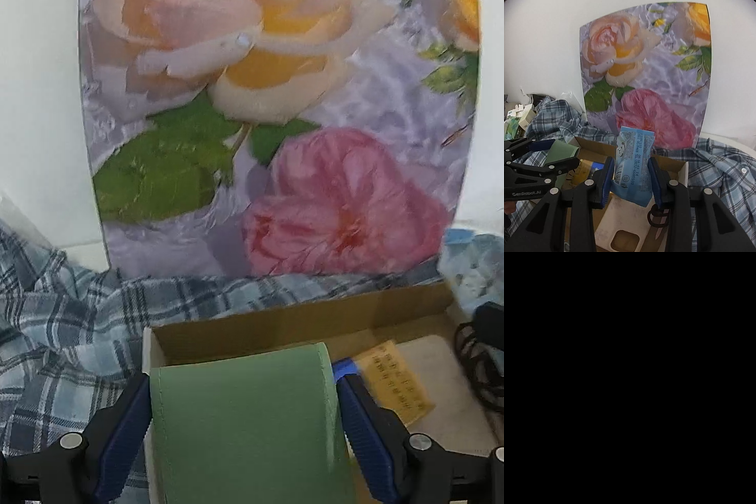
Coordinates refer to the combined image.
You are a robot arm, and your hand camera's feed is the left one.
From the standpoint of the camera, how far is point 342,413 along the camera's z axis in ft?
0.312

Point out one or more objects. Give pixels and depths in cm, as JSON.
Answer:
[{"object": "open cardboard box", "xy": [297, 326], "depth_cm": 18.6}, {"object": "floral board", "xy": [277, 118], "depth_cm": 19.2}, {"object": "pack", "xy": [487, 277], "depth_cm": 11.0}, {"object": "folded green soft case", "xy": [251, 467], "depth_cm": 8.4}]

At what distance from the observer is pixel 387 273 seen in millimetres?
254

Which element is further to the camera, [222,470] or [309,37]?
[309,37]

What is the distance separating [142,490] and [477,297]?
0.638ft

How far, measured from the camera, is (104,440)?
0.214ft

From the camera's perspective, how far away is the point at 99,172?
19.6cm

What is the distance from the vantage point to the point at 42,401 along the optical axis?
0.144 metres

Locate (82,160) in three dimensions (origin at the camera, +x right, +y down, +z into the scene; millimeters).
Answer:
(-137, -79, 224)

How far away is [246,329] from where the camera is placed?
0.580ft

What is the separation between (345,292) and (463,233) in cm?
11.9

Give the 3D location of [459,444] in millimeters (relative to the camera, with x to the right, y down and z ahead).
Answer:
(129, 111, 134)

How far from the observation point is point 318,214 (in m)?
0.228

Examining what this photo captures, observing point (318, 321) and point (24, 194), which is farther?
point (24, 194)

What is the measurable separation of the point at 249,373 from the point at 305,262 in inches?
5.98

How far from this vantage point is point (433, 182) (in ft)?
0.718

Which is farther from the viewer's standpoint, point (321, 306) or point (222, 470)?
point (321, 306)

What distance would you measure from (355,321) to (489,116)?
28.5 centimetres
